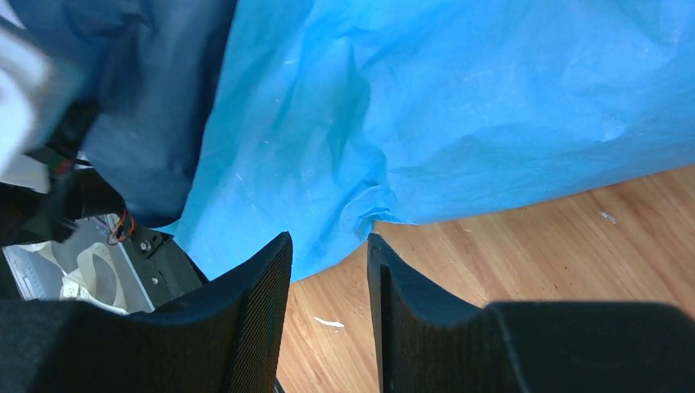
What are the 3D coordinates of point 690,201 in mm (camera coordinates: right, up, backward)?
(190, -4, -192)

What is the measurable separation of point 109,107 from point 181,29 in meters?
0.085

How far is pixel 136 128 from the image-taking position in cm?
27.3

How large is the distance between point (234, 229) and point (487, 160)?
0.764 ft

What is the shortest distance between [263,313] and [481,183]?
136 mm

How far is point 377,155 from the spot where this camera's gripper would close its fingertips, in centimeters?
8.4

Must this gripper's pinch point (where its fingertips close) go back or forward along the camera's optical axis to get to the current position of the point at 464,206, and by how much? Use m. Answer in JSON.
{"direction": "forward", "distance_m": 0.047}

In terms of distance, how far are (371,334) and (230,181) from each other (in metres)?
0.186

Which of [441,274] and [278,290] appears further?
[441,274]

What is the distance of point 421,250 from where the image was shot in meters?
0.278

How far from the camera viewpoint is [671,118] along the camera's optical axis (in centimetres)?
13.4

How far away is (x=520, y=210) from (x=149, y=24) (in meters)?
0.281

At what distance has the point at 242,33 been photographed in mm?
245

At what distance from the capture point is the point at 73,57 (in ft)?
0.739

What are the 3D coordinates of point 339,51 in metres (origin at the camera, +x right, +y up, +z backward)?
(-0.003, 0.093, -0.227)

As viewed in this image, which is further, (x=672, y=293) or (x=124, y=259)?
(x=124, y=259)

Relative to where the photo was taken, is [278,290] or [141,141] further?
[141,141]

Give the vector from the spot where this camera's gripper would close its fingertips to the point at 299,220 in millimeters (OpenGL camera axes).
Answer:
(-30, -2, -134)

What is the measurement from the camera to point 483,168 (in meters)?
0.179

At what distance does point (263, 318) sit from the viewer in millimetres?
93

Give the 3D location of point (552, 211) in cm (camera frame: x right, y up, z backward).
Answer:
(13.5, -1.1, -22.7)

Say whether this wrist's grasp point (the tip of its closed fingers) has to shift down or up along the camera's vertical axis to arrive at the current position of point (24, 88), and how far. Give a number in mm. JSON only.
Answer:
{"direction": "up", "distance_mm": 54}

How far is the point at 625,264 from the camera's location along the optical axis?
212 mm

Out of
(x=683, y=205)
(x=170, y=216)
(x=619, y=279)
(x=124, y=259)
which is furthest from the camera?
(x=124, y=259)

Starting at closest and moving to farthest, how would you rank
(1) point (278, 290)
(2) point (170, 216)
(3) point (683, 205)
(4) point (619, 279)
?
(1) point (278, 290)
(3) point (683, 205)
(4) point (619, 279)
(2) point (170, 216)

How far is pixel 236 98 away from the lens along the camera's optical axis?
10.78 inches

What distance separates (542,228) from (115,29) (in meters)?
0.314
